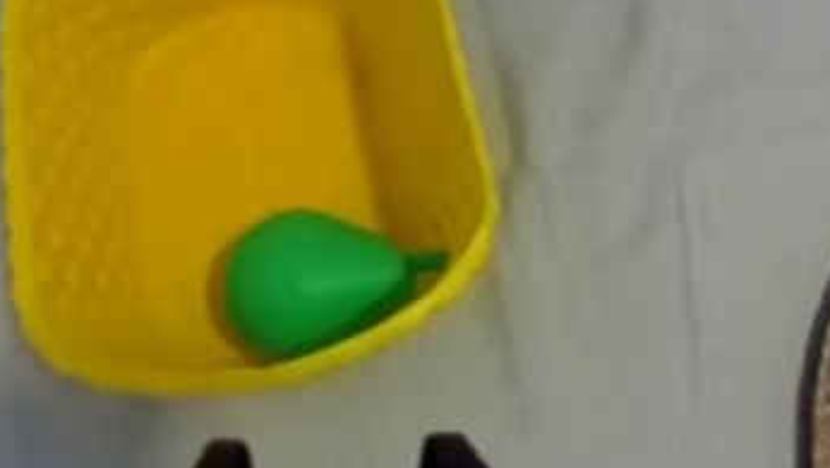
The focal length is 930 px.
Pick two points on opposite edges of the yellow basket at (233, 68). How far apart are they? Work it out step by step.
Physical size: about 19.1 cm
Edge pixels: (6, 172), (467, 80)
Size in pixels = sqrt((467 - 6)^2 + (172 - 80)^2) = 470 px
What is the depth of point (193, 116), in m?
0.471
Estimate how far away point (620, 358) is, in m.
0.434
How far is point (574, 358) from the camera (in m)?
0.436
